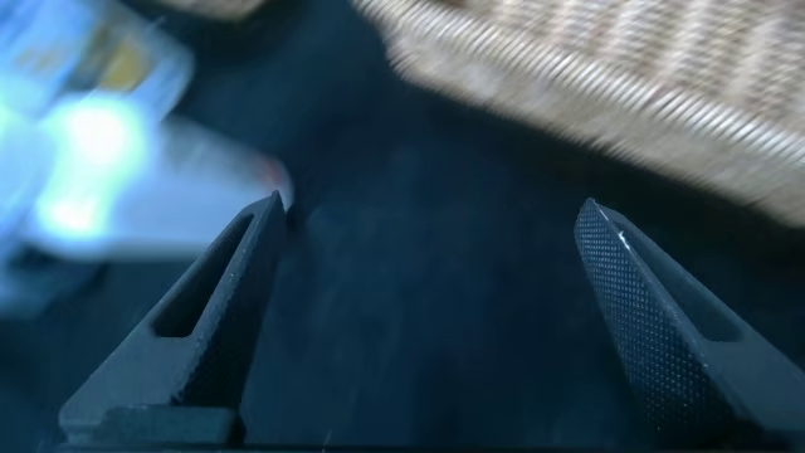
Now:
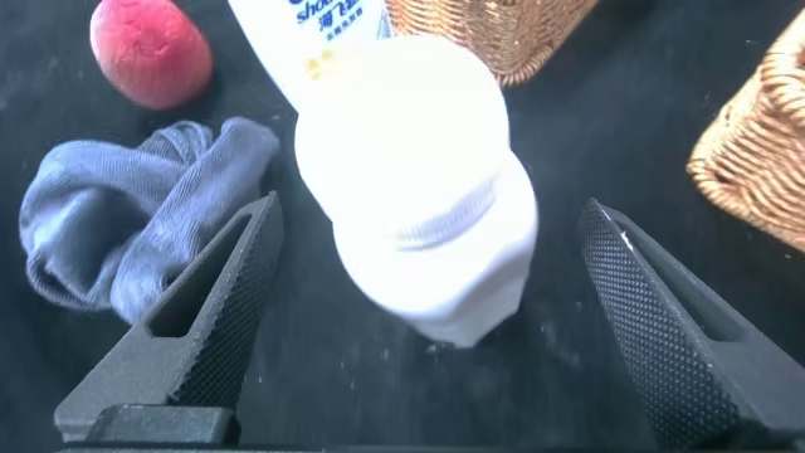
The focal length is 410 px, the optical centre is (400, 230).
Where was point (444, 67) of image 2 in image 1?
out of view
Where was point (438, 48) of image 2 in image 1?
out of view
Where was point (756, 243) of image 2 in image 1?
[447, 104]
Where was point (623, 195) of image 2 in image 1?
[350, 92]
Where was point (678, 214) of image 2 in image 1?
[391, 96]
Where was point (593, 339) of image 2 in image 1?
[345, 216]
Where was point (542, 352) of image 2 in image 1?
[313, 238]
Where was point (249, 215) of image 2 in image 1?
on the gripper
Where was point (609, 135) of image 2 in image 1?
[333, 39]
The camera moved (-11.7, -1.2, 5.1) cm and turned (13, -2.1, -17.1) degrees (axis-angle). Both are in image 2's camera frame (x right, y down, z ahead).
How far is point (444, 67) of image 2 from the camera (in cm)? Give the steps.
In image 1: out of view, so can't triangulate
Estimated depth ~ 7.7 cm
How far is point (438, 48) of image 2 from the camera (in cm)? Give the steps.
In image 1: out of view, so can't triangulate
Estimated depth ~ 7.8 cm
